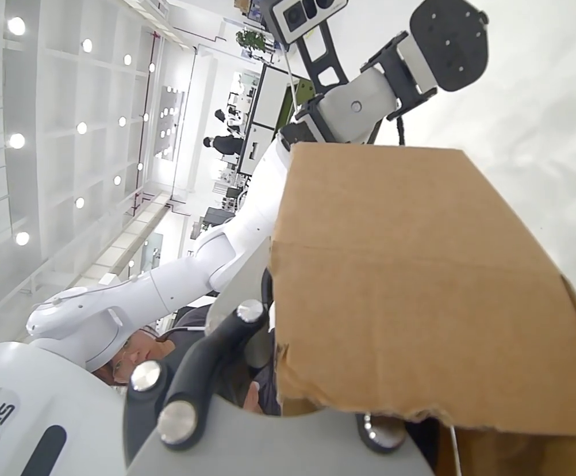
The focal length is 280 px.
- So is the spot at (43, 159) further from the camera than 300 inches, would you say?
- no
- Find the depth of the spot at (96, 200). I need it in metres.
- 5.897 metres
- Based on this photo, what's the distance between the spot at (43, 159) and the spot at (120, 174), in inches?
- 84.3 inches
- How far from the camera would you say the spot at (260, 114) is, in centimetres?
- 162.7 centimetres
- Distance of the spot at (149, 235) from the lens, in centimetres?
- 638.0 centimetres
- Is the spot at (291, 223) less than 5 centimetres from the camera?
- no
